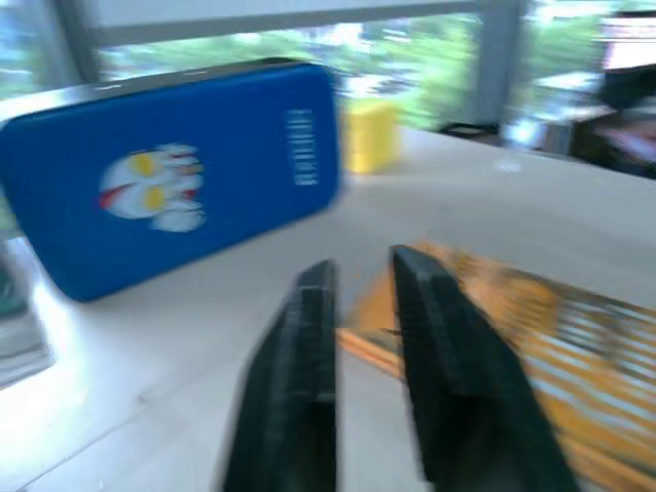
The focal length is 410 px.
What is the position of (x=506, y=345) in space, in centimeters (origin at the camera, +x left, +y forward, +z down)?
(-3.0, 6.7, 1.6)

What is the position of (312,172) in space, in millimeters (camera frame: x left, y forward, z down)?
(18, 454, -84)

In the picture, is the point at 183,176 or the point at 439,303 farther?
the point at 183,176

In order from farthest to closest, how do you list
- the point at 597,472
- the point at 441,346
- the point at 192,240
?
the point at 192,240 → the point at 597,472 → the point at 441,346

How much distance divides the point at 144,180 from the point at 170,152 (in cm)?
3.3

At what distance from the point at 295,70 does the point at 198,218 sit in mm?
172

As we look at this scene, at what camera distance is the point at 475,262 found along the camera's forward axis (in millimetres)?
355

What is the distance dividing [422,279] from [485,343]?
1.7 cm

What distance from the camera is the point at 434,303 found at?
0.234 ft

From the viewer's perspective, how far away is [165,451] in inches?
9.52

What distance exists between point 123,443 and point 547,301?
310 mm

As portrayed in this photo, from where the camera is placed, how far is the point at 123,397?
280 millimetres

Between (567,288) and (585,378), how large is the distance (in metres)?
0.091

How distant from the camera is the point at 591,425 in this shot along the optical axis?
21.9cm

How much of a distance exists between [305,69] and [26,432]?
37.0 centimetres

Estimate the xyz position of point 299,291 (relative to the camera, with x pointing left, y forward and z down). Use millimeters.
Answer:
(6, 80, 9)

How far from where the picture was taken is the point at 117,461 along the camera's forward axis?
237mm

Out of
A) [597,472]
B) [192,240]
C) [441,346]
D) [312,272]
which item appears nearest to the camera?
[441,346]

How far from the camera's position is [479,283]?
33.0 cm

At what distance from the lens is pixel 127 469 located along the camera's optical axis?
233 mm

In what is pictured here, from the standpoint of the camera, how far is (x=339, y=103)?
43.6cm

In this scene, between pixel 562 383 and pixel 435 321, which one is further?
pixel 562 383

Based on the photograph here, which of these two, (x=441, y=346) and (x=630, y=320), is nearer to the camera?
(x=441, y=346)
